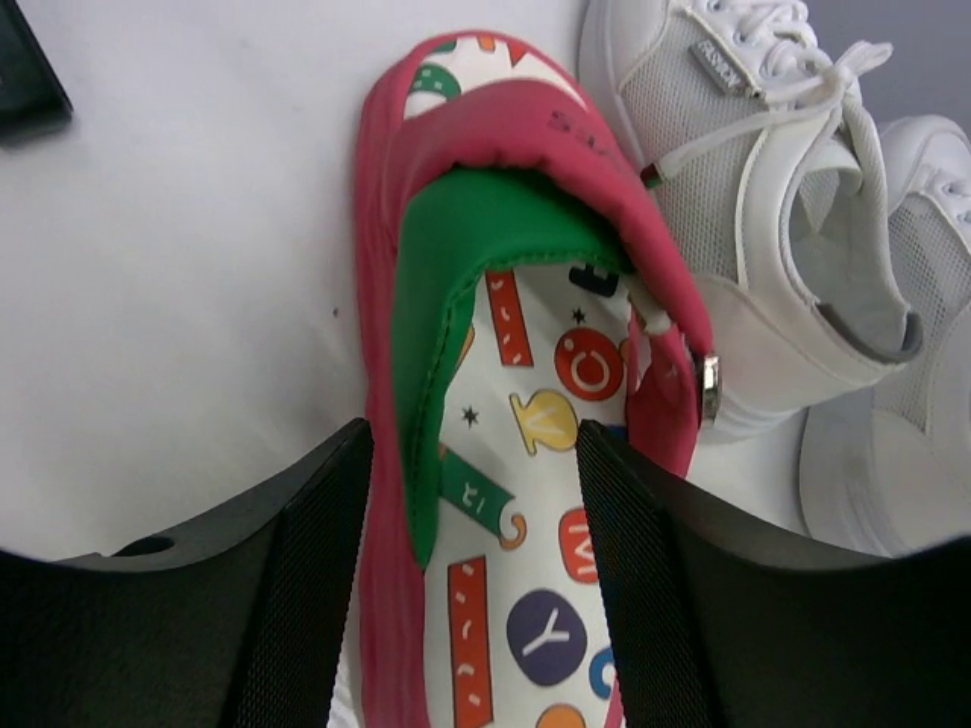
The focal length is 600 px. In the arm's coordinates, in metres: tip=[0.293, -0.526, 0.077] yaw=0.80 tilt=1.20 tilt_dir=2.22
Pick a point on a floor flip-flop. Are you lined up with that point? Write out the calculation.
Floor flip-flop: pixel (510, 234)
Spot straight below the gripper: (447, 451)
Gap right in the image ≈ -0.002 m
Gap up in the image ≈ 0.042 m
Image right, in the arm's axes = (cos(yaw), sin(yaw)) = (cos(0.80), sin(0.80)) = (0.697, 0.717)
Image up, in the arm's axes = (-sin(yaw), cos(yaw)) = (-0.717, 0.697)
Move = gap right * image right + gap up * image up = -0.002 * (0.697, 0.717) + 0.042 * (-0.717, 0.697) = (-0.032, 0.028) m
Goal = tip + move = (0.293, -0.526) + (-0.032, 0.028) = (0.261, -0.498) m
Length of the move = sqrt((-0.032)^2 + 0.028^2) = 0.043 m
Lined up (within 0.02 m)? 0.043 >= 0.02, so no
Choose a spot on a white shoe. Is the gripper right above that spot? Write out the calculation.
White shoe: pixel (719, 94)
Spot straight below the gripper: (447, 451)
Gap right in the image ≈ 0.095 m
Gap up in the image ≈ 0.133 m
Image right, in the arm's axes = (cos(yaw), sin(yaw)) = (cos(0.80), sin(0.80)) = (0.697, 0.717)
Image up, in the arm's axes = (-sin(yaw), cos(yaw)) = (-0.717, 0.697)
Move = gap right * image right + gap up * image up = 0.095 * (0.697, 0.717) + 0.133 * (-0.717, 0.697) = (-0.029, 0.161) m
Goal = tip + move = (0.293, -0.526) + (-0.029, 0.161) = (0.264, -0.365) m
Length of the move = sqrt((-0.029)^2 + 0.161^2) = 0.164 m
Lined up (within 0.02 m)? 0.164 >= 0.02, so no
